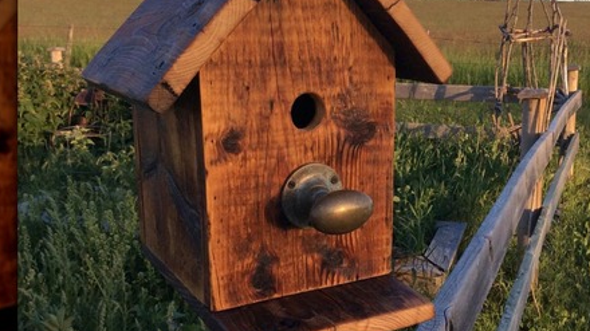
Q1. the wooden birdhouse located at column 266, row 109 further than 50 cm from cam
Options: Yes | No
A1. Yes

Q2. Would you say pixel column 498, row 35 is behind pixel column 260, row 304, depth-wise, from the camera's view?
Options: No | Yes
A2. Yes

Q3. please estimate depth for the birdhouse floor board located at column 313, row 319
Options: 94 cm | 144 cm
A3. 94 cm

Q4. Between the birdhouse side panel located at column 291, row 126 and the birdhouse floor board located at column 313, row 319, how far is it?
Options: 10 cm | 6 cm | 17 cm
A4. 17 cm

